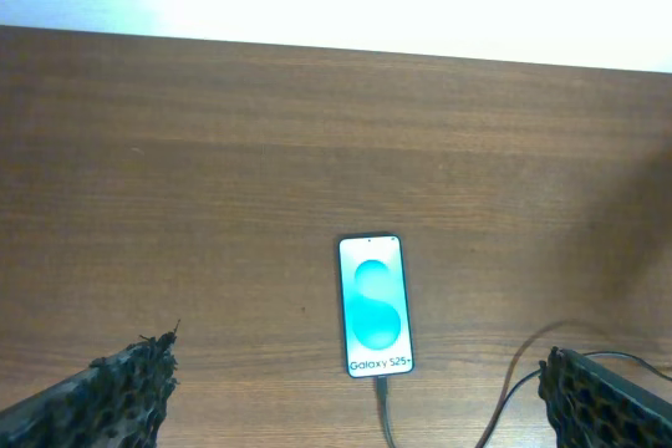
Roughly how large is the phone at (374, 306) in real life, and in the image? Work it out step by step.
True size ≈ 15.9 cm
Endpoints: (367, 235), (381, 374)
Apparent size = √((381 − 367)² + (374 − 235)²) = 140 px
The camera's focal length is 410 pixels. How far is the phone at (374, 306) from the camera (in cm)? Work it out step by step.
Depth = focal length × true size ÷ apparent size = 410 × 15.9 ÷ 140 = 46.6 cm
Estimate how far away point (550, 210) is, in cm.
53.6
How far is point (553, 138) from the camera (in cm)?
56.6
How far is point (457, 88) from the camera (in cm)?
56.7
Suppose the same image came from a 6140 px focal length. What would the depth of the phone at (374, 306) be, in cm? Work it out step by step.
Depth = focal length × true size ÷ apparent size = 6140 × 15.9 ÷ 140 = 697.3 cm
